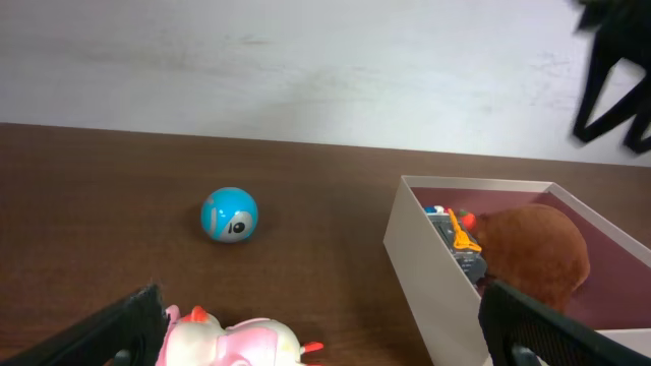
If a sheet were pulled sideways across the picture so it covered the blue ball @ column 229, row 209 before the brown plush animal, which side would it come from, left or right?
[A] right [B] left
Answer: [B]
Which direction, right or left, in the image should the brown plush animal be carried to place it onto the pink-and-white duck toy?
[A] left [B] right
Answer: [A]
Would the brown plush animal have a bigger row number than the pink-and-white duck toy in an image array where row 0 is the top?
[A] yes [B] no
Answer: [B]
